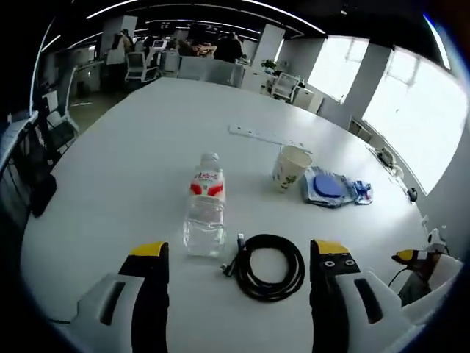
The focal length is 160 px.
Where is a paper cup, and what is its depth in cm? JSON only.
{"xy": [291, 168], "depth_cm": 26.6}
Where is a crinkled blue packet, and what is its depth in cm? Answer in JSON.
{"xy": [332, 189], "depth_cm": 36.0}
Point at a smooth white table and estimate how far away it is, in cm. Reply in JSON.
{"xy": [117, 169], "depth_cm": 23.5}
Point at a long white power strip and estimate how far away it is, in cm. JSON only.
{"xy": [258, 136], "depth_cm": 46.2}
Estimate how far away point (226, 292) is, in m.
0.156
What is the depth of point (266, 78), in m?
2.723
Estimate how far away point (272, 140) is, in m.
0.465
